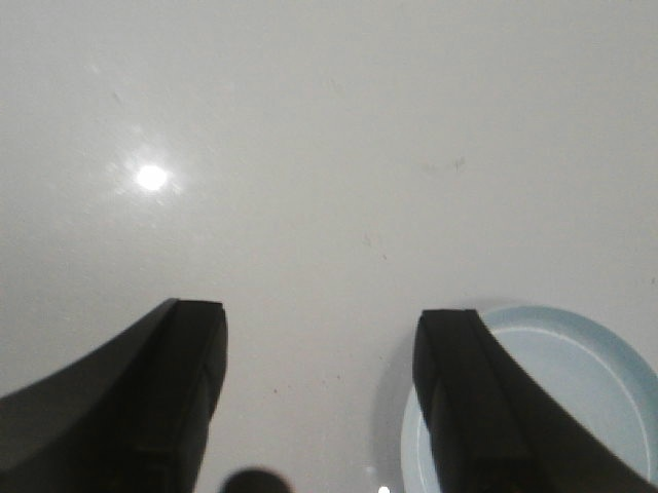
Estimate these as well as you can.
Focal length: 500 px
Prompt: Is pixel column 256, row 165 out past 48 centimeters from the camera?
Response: No.

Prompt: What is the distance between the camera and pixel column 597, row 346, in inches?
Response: 13.5 inches or so.

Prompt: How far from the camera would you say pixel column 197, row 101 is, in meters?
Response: That's 0.367 meters.

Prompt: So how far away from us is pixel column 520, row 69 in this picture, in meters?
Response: Its depth is about 0.389 meters.

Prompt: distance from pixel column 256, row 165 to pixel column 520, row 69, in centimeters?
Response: 21.5 centimeters

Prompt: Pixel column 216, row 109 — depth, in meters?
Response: About 0.367 meters from the camera.

